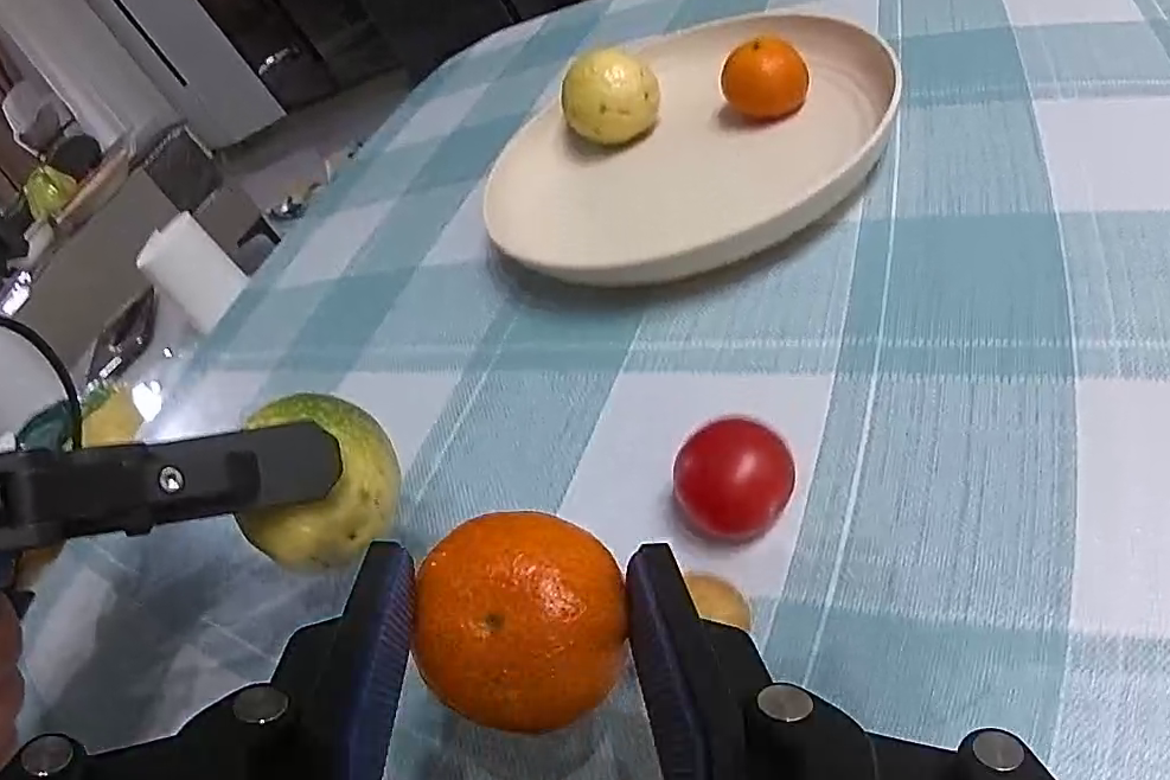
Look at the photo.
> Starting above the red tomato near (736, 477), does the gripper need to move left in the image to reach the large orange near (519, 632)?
yes
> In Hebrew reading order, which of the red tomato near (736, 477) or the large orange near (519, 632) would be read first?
the red tomato
